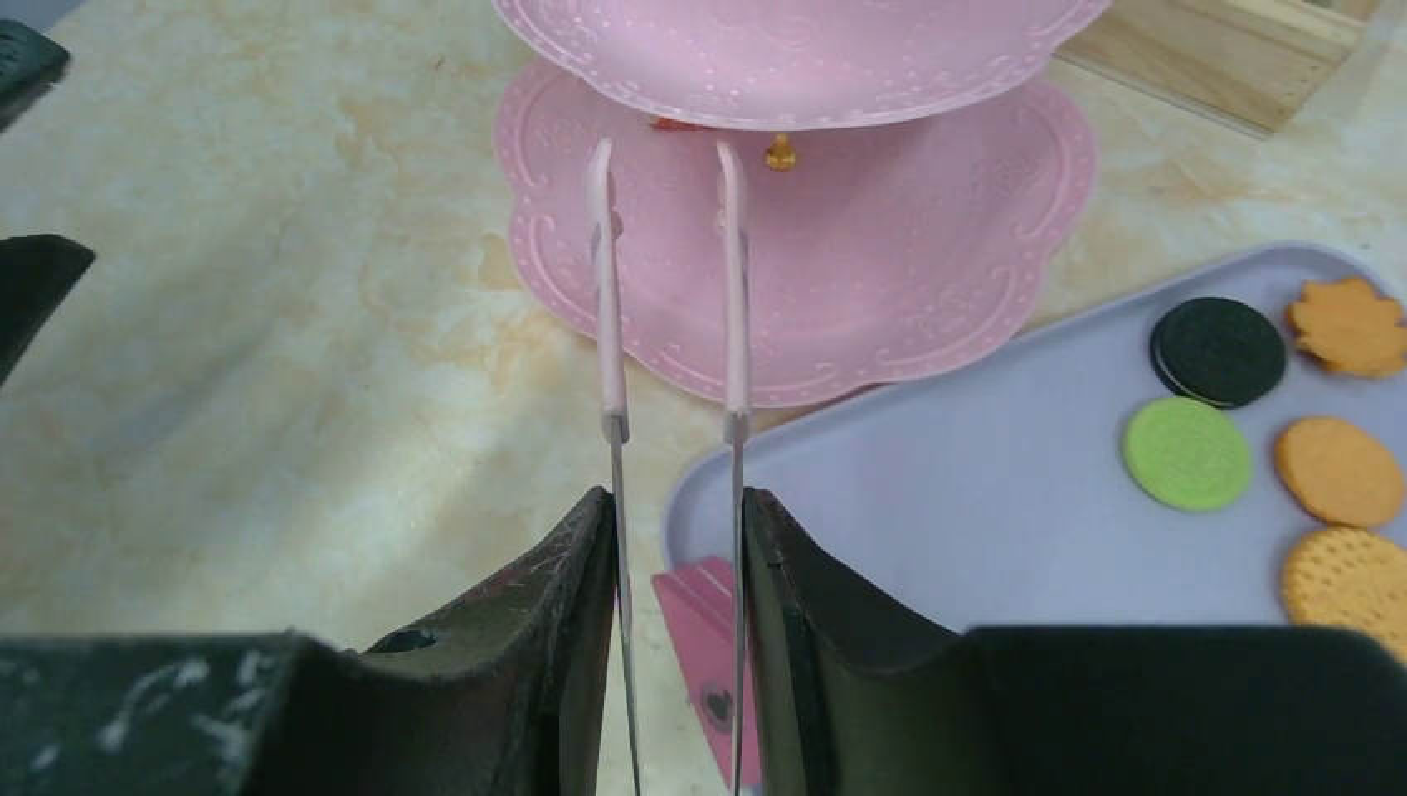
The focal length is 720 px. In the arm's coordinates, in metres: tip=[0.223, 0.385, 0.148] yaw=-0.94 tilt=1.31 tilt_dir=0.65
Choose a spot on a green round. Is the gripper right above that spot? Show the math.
Green round: at (1188, 465)
Going straight down, the gripper lands at: (709, 592)
Gap right in the picture ≈ 0.178 m
Gap up in the picture ≈ 0.047 m
Picture right, in the arm's axes = (cos(yaw), sin(yaw)) = (cos(-0.94), sin(-0.94)) = (0.590, -0.808)
Picture up, in the arm's axes = (-sin(yaw), cos(yaw)) = (0.808, 0.590)
Move = gap right * picture right + gap up * picture up = 0.178 * (0.590, -0.808) + 0.047 * (0.808, 0.590) = (0.143, -0.116) m
Goal = tip + move = (0.223, 0.385) + (0.143, -0.116) = (0.366, 0.269) m
Length of the move = sqrt(0.143^2 + (-0.116)^2) = 0.184 m
Lined up (within 0.02 m)? 0.184 >= 0.02, so no
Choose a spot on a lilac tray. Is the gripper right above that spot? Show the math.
Lilac tray: at (949, 480)
Going straight down, the gripper lands at: (709, 592)
Gap right in the picture ≈ 0.091 m
Gap up in the picture ≈ 0.045 m
Picture right, in the arm's axes = (cos(yaw), sin(yaw)) = (cos(-0.94), sin(-0.94)) = (0.590, -0.808)
Picture up, in the arm's axes = (-sin(yaw), cos(yaw)) = (0.808, 0.590)
Move = gap right * picture right + gap up * picture up = 0.091 * (0.590, -0.808) + 0.045 * (0.808, 0.590) = (0.090, -0.047) m
Goal = tip + move = (0.223, 0.385) + (0.090, -0.047) = (0.313, 0.338) m
Length of the move = sqrt(0.090^2 + (-0.047)^2) = 0.102 m
Lined up (within 0.02 m)? 0.102 >= 0.02, so no
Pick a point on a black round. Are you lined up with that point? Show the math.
Black round: at (1213, 347)
Going straight down, the gripper lands at: (709, 592)
Gap right in the picture ≈ 0.197 m
Gap up in the picture ≈ 0.092 m
Picture right, in the arm's axes = (cos(yaw), sin(yaw)) = (cos(-0.94), sin(-0.94)) = (0.590, -0.808)
Picture up, in the arm's axes = (-sin(yaw), cos(yaw)) = (0.808, 0.590)
Move = gap right * picture right + gap up * picture up = 0.197 * (0.590, -0.808) + 0.092 * (0.808, 0.590) = (0.191, -0.105) m
Goal = tip + move = (0.223, 0.385) + (0.191, -0.105) = (0.414, 0.280) m
Length of the move = sqrt(0.191^2 + (-0.105)^2) = 0.218 m
Lined up (within 0.02 m)? 0.218 >= 0.02, so no
